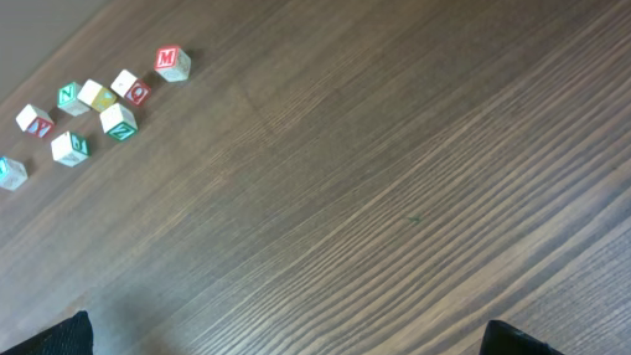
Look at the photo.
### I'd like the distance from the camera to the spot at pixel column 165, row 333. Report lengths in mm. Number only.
402

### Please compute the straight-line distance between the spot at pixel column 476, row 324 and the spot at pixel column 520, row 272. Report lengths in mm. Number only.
56

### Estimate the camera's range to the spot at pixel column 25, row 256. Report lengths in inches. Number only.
18.9

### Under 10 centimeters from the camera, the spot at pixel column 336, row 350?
No.

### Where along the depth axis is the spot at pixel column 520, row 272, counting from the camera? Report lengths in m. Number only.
0.341

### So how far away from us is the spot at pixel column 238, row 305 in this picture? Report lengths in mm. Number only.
392

